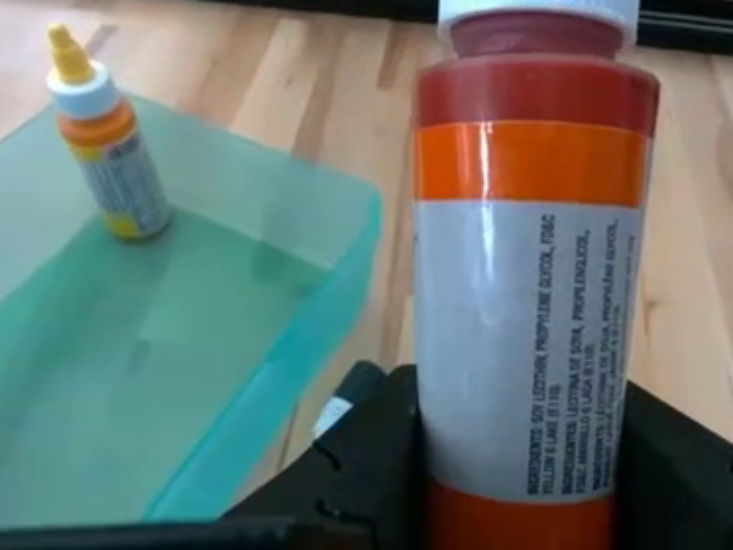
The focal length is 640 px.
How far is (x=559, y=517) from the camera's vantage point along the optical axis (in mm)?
77

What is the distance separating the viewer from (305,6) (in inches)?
20.86

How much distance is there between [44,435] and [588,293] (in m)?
0.294

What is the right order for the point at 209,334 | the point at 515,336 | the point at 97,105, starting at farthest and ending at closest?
the point at 209,334, the point at 97,105, the point at 515,336

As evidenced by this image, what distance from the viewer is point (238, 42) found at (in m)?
0.506

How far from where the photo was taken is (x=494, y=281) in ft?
0.249

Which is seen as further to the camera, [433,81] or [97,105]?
[97,105]

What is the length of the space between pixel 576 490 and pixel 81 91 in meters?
0.298

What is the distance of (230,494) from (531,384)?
23.8 cm

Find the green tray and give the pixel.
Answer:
[59, 380]

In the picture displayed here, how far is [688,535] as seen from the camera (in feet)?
0.218

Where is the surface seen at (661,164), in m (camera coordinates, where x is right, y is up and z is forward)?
(0.201, 0.076, 0.412)

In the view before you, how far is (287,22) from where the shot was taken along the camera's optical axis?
1.718 feet

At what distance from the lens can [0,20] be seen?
526 millimetres

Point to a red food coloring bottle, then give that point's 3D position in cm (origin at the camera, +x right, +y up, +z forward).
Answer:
(533, 240), at (2.0, 0.4, 7.4)

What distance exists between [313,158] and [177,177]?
0.085 metres

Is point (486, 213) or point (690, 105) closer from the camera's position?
point (486, 213)

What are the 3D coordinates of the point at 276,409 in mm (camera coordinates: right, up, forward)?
(-39, -61, 293)

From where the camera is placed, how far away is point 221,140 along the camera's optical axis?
0.338m
